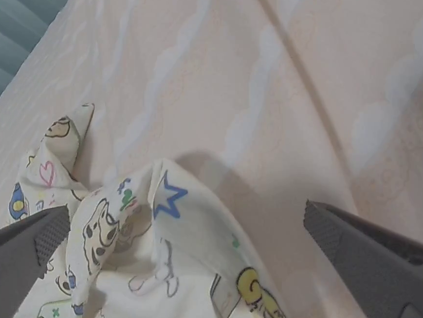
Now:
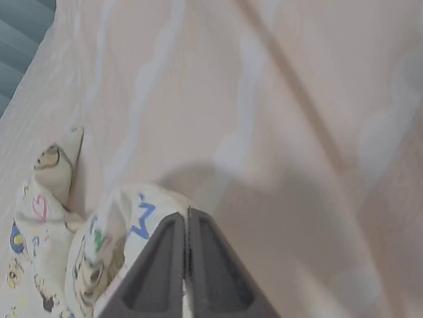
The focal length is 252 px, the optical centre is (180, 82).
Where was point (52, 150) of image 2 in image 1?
[63, 122]
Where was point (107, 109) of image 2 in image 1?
[124, 87]
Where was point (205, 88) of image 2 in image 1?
[223, 73]
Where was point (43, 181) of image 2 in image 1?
[52, 148]
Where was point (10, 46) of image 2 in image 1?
[18, 22]
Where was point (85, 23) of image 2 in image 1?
[110, 6]
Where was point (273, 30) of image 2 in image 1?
[289, 29]
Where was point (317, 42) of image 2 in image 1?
[325, 43]
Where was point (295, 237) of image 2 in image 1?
[292, 204]
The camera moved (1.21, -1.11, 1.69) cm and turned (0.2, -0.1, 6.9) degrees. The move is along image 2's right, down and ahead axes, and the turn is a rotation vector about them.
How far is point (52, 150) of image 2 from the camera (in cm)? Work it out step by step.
In image 1: (63, 122)
Lens distortion: too large to triangulate
Depth by eye ~ 24.0 cm
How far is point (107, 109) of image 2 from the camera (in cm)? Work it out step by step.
In image 1: (124, 87)
Lens distortion: small
Corrected for the turn = (124, 87) rotated by (-0.2, 0.1, -6.9) degrees = (126, 95)
Shift in x = 126 - 107 = 19 px
Pixels from centre = 126 - 180 = -54 px
Depth = (focal length * move right - pixels from centre * move ahead) / shift = (252 * 1.21 - (-54) * 1.69) / 19 = (304.92 - (-91.26)) / 19 = 396.18 / 19 = 20.9 cm
